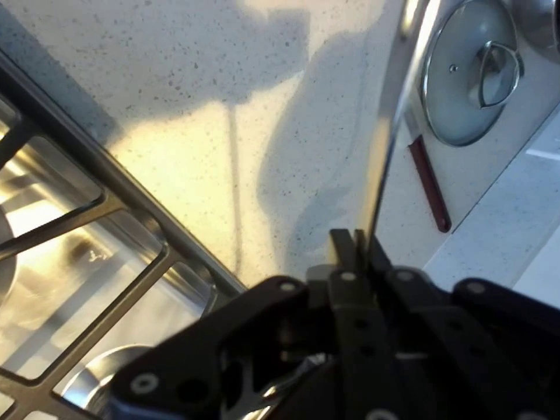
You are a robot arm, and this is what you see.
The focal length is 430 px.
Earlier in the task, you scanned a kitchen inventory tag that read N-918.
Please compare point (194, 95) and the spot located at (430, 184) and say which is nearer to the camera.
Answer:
Point (194, 95).
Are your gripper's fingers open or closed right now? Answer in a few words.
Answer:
Closed on something
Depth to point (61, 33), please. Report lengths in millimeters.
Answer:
Around 279 mm.
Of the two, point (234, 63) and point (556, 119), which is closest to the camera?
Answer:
Point (234, 63).
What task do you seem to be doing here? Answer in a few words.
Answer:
Moving a metal utensil near the stove
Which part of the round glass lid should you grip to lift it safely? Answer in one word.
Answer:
Handle
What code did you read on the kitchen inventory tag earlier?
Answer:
The kitchen inventory tag read N-918.
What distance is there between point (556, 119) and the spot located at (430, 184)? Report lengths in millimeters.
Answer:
Around 279 mm.
